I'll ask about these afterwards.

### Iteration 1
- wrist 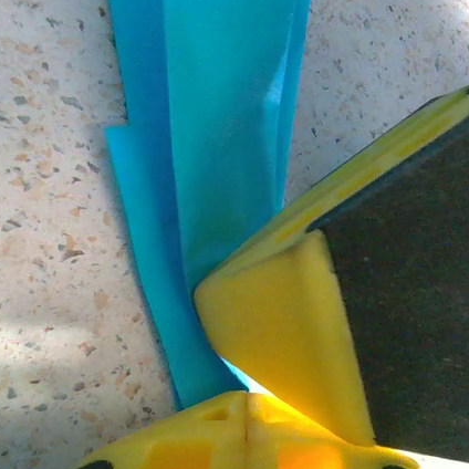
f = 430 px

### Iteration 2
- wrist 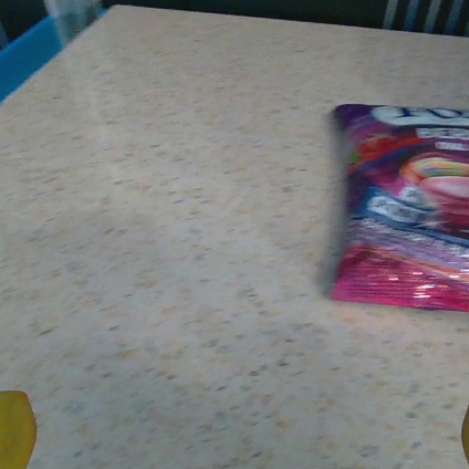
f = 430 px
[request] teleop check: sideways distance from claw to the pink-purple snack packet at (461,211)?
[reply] 10.1 centimeters to the right
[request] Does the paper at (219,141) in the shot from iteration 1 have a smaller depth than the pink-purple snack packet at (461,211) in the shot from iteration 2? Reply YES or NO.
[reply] YES
